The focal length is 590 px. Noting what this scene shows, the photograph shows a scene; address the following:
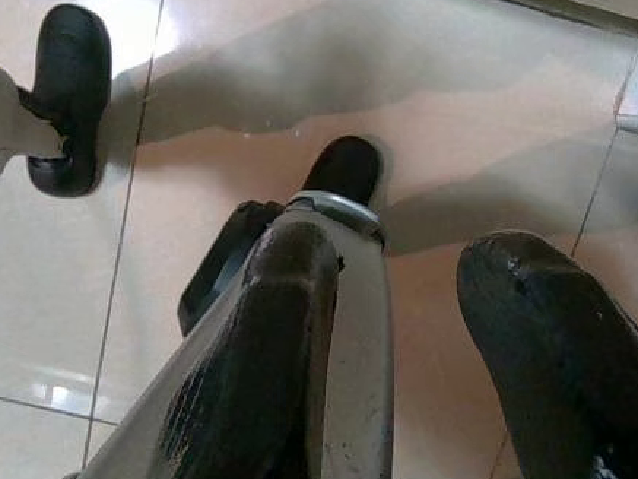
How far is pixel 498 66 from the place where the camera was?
0.582 metres

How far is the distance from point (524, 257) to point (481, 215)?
56.1cm

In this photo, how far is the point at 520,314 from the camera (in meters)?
0.077

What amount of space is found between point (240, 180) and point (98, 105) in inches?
6.25

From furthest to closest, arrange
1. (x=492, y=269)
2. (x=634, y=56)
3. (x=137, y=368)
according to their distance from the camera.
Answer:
(x=137, y=368) → (x=634, y=56) → (x=492, y=269)

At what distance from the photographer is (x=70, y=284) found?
67.2 cm

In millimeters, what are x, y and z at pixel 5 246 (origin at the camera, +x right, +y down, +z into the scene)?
(-340, 6, 666)

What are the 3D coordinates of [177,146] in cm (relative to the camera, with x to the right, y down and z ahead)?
(-14.7, -9.7, 62.6)

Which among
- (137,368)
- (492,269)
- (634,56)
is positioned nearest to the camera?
(492,269)

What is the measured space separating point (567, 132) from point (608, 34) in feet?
0.340

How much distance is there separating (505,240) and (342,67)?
0.529 metres

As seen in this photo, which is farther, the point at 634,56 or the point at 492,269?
the point at 634,56

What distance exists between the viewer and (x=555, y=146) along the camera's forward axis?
60.1 centimetres

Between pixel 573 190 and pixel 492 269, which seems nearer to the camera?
pixel 492 269

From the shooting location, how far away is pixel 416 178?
2.025ft

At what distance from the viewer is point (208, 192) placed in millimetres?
636

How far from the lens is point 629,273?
0.632 m

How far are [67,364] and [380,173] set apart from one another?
0.418m

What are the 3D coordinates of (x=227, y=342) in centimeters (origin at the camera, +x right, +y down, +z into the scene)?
(-1.1, 1.2, 7.0)

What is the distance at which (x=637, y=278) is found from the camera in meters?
0.633

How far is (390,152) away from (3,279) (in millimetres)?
447

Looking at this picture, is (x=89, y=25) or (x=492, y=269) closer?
(x=492, y=269)

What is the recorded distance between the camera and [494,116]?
596 millimetres
